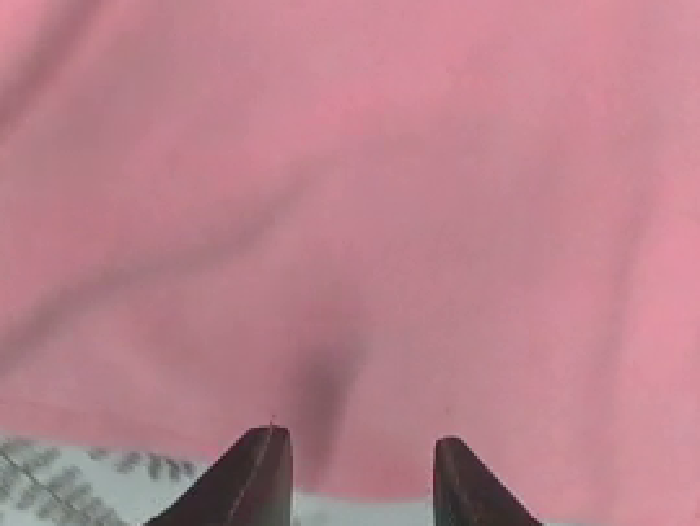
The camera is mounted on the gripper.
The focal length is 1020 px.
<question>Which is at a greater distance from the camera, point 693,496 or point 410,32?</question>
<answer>point 693,496</answer>
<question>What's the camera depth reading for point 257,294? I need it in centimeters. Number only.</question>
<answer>17.0</answer>
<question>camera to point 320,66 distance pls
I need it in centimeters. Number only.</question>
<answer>15.2</answer>
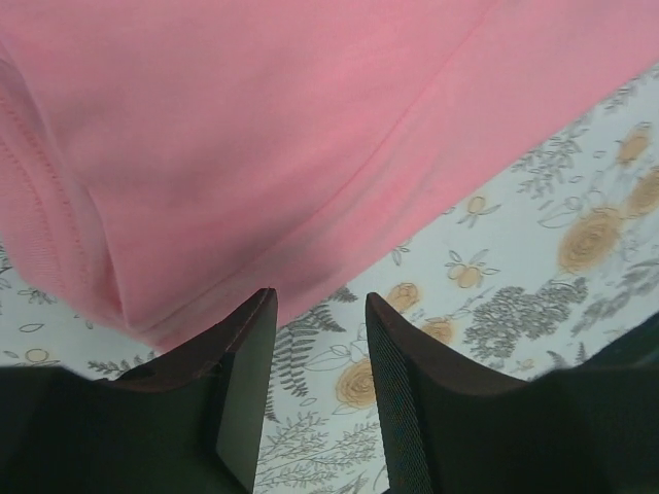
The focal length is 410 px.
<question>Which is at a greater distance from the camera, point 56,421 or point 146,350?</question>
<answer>point 146,350</answer>
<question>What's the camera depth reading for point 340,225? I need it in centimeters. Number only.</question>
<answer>16.2</answer>
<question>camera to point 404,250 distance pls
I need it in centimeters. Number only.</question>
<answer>18.8</answer>
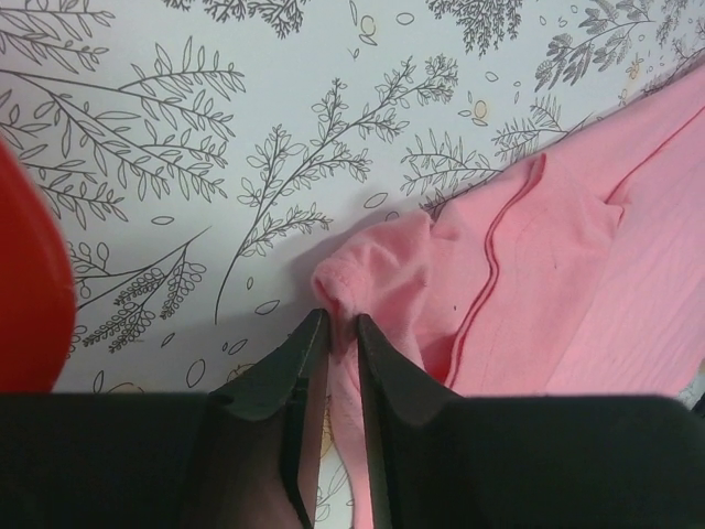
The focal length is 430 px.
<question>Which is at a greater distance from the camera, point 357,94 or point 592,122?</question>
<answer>point 592,122</answer>
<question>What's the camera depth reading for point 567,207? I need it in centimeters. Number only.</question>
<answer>21.0</answer>
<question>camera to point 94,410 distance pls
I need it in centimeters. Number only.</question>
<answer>3.3</answer>
